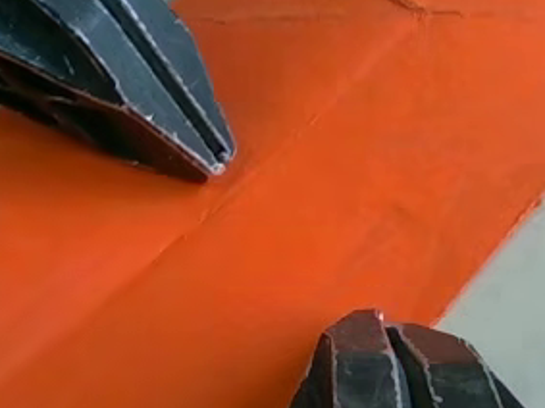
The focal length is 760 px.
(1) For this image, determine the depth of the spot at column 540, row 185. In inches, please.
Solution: Roughly 4.6 inches.
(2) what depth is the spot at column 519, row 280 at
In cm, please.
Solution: Roughly 10.8 centimetres.
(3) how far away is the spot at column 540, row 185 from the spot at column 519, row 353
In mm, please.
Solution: Roughly 29 millimetres.
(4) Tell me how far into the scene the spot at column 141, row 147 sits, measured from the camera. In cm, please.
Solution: Roughly 11.3 centimetres.
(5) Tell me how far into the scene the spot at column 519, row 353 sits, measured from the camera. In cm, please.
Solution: Roughly 10.2 centimetres.
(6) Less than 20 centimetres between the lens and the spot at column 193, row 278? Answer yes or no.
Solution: Yes.
